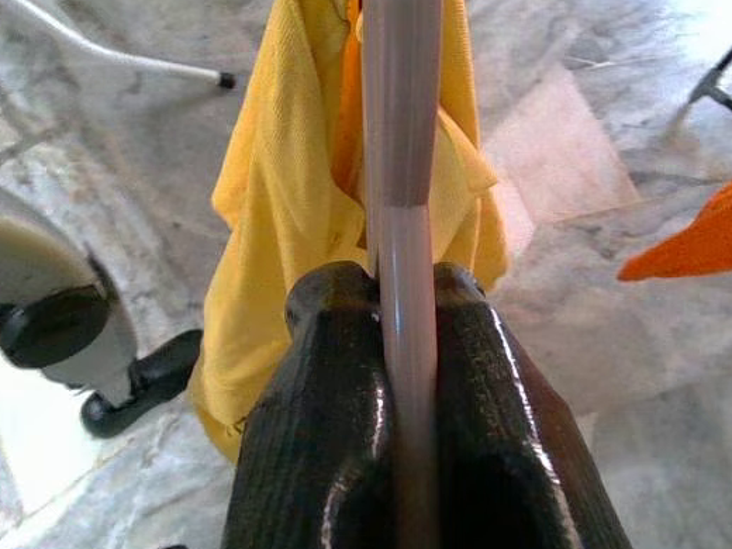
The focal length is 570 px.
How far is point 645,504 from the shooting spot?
0.76m

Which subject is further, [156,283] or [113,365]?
[156,283]

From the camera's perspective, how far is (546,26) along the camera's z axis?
1103 millimetres

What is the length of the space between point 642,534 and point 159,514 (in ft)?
2.06

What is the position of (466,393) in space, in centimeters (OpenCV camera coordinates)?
(1.1, 1.3, 6.2)

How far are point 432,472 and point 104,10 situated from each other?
4.014ft

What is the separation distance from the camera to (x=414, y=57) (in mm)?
66

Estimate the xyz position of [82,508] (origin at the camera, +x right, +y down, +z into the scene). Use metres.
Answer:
(-0.354, 0.293, 0.717)

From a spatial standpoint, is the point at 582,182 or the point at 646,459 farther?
the point at 582,182

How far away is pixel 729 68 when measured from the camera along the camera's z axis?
1078mm

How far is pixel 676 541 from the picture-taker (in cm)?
73.9

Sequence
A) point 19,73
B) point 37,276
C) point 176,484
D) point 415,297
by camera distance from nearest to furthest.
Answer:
point 415,297 < point 37,276 < point 176,484 < point 19,73

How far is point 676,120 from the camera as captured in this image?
1020 mm

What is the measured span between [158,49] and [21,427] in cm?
66.6

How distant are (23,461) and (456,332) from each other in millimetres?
837

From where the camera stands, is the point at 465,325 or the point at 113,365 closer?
the point at 465,325

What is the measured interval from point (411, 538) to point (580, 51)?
3.909 ft

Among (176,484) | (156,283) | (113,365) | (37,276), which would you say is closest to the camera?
(37,276)

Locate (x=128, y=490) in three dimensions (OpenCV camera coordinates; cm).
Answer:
(-30.1, 27.5, 72.8)

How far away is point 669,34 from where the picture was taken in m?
1.11

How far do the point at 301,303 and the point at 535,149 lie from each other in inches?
38.48

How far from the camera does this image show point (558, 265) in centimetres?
89.4

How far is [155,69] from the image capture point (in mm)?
921
